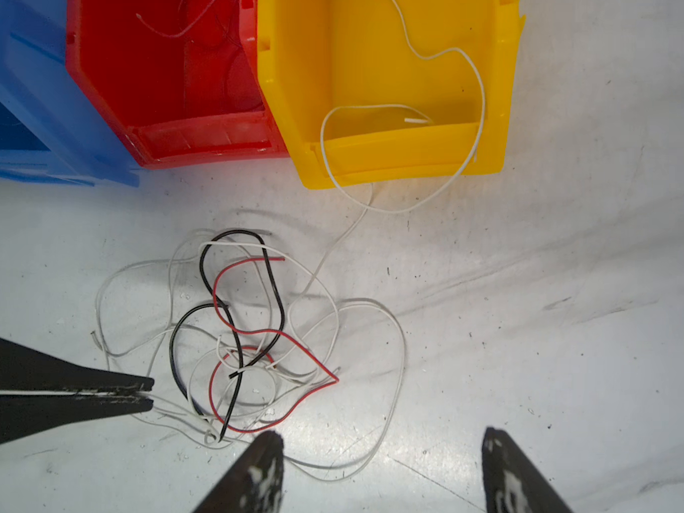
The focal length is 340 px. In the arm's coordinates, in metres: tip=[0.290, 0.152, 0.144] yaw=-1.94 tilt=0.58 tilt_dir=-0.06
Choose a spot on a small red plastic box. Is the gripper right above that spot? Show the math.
Small red plastic box: at (176, 96)
Spot straight below the gripper: (422, 357)
Offset right in the picture ≈ -0.184 m
Offset up in the picture ≈ 0.176 m
Picture right, in the arm's axes = (cos(yaw), sin(yaw)) = (cos(-1.94), sin(-1.94)) = (-0.361, -0.933)
Picture up, in the arm's axes = (-sin(yaw), cos(yaw)) = (0.933, -0.361)
Move = offset right × picture right + offset up × picture up = -0.184 × (-0.361, -0.933) + 0.176 × (0.933, -0.361) = (0.231, 0.108) m
New position = tip + move = (0.290, 0.152) + (0.231, 0.108) = (0.521, 0.260) m
Length of the move = √(0.231² + 0.108²) = 0.255 m
Lined up (within 0.02 m)? 0.255 ≥ 0.02, so no
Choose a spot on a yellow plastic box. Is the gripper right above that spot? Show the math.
Yellow plastic box: at (337, 56)
Spot straight below the gripper: (422, 357)
Offset right in the picture ≈ -0.058 m
Offset up in the picture ≈ 0.195 m
Picture right, in the arm's axes = (cos(yaw), sin(yaw)) = (cos(-1.94), sin(-1.94)) = (-0.361, -0.933)
Picture up, in the arm's axes = (-sin(yaw), cos(yaw)) = (0.933, -0.361)
Move = offset right × picture right + offset up × picture up = -0.058 × (-0.361, -0.933) + 0.195 × (0.933, -0.361) = (0.203, -0.016) m
New position = tip + move = (0.290, 0.152) + (0.203, -0.016) = (0.493, 0.136) m
Length of the move = √(0.203² + (-0.016)²) = 0.204 m
Lined up (within 0.02 m)? 0.204 ≥ 0.02, so no
